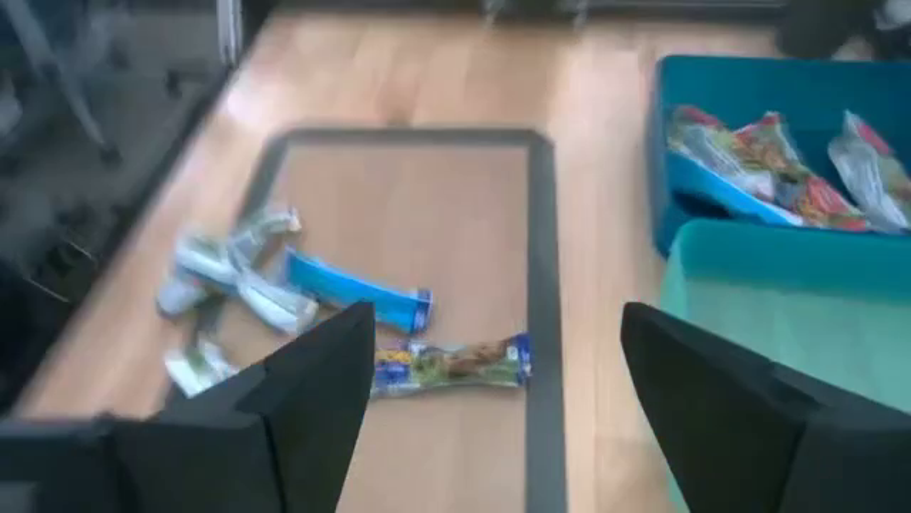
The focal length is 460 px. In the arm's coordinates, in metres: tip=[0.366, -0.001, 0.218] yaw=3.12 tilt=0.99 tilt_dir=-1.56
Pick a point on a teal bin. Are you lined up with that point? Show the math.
Teal bin: pixel (799, 291)
Where the gripper would land if it went straight down: (487, 488)
Gap right in the picture ≈ 0.242 m
Gap up in the picture ≈ 0.130 m
Picture right, in the arm's axes = (cos(yaw), sin(yaw)) = (cos(3.12), sin(3.12)) = (-1.000, 0.022)
Picture up, in the arm's axes = (-sin(yaw), cos(yaw)) = (-0.022, -1.000)
Move = gap right × picture right + gap up × picture up = 0.242 × (-1.000, 0.022) + 0.130 × (-0.022, -1.000) = (-0.245, -0.125) m
Target = tip + move = (0.366, -0.001) + (-0.245, -0.125) = (0.121, -0.126) m
Length of the move = √((-0.245)² + (-0.125)²) = 0.275 m
Lined up (within 0.02 m)? 0.275 ≥ 0.02, so no
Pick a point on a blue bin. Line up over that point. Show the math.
Blue bin: pixel (735, 86)
Where the gripper would land if it went straight down: (487, 488)
Gap right in the picture ≈ 0.231 m
Gap up in the picture ≈ 0.309 m
Picture right, in the arm's axes = (cos(yaw), sin(yaw)) = (cos(3.12), sin(3.12)) = (-1.000, 0.022)
Picture up, in the arm's axes = (-sin(yaw), cos(yaw)) = (-0.022, -1.000)
Move = gap right × picture right + gap up × picture up = 0.231 × (-1.000, 0.022) + 0.309 × (-0.022, -1.000) = (-0.238, -0.304) m
Target = tip + move = (0.366, -0.001) + (-0.238, -0.304) = (0.128, -0.305) m
Length of the move = √((-0.238)² + (-0.304)²) = 0.386 m
Lined up before moving (within 0.02 m)? 0.386 ≥ 0.02, so no
